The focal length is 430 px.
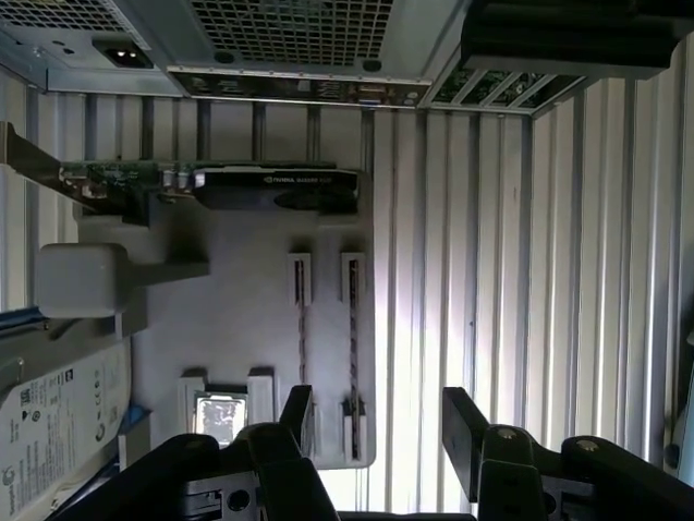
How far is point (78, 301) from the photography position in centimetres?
16.4

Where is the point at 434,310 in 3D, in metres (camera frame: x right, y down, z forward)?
(0.064, 0.037, 0.317)

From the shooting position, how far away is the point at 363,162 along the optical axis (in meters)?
0.310

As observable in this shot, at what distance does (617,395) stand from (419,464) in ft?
0.534

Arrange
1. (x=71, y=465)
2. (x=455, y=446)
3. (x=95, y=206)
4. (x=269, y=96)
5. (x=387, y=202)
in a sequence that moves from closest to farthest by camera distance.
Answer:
(x=455, y=446) → (x=71, y=465) → (x=95, y=206) → (x=269, y=96) → (x=387, y=202)

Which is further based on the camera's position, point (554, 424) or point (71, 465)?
point (554, 424)

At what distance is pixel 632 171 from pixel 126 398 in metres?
0.401

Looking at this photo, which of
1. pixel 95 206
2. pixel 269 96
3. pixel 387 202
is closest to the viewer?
pixel 95 206

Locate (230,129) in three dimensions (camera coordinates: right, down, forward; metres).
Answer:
(-0.082, -0.093, 0.304)

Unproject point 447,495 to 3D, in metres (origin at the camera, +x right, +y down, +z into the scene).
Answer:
(0.076, 0.178, 0.322)

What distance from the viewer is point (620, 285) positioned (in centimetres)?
32.7

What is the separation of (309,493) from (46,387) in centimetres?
19.5

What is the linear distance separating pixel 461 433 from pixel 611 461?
0.125ft

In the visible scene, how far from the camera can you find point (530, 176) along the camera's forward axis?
0.319m

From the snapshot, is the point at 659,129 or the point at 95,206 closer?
the point at 95,206

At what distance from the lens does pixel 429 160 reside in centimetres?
31.3

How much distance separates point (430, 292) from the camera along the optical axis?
0.317m

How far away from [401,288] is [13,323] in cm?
22.7

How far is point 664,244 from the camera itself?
0.329 m

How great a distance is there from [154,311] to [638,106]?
0.387 m

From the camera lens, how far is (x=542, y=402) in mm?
326

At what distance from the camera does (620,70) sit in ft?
0.619
